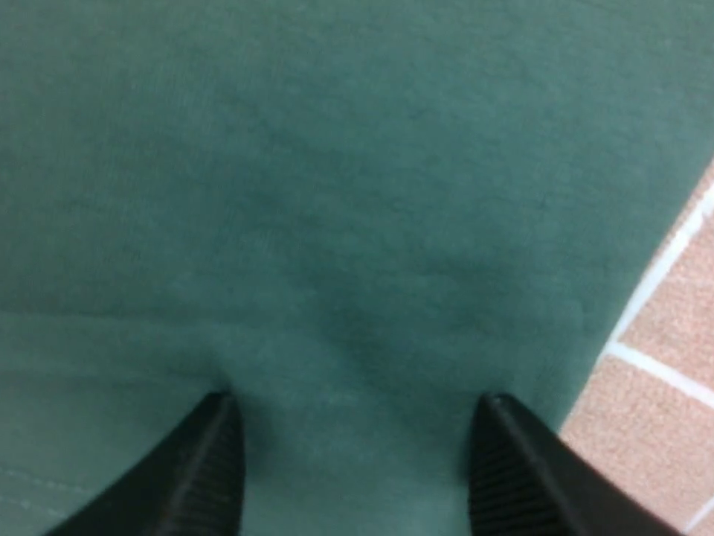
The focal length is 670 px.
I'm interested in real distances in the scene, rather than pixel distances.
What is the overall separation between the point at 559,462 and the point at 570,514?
0.042 feet

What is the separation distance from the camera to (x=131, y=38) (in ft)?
0.295

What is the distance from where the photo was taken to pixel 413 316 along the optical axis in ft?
0.356

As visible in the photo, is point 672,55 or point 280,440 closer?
point 672,55

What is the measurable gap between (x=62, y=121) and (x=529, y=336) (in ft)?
0.256

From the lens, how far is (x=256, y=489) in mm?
121

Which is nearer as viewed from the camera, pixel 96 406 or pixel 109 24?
pixel 109 24

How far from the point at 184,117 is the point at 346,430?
5.8 cm

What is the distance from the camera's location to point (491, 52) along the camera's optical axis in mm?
94

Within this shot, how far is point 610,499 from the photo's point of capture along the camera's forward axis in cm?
8.2

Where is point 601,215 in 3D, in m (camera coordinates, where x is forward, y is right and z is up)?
(0.103, 0.037, 0.008)

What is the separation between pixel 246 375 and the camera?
111 mm

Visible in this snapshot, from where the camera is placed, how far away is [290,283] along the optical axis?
105 mm

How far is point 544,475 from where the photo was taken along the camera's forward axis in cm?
8.8

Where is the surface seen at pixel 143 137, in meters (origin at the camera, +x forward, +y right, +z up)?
(0.095, -0.030, 0.018)

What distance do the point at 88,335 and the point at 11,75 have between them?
0.040m

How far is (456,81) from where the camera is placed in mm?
95

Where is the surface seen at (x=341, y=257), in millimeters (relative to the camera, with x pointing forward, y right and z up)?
(104, -2, 2)

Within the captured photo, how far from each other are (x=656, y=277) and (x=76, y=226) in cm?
9.1

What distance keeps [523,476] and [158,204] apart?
0.214ft
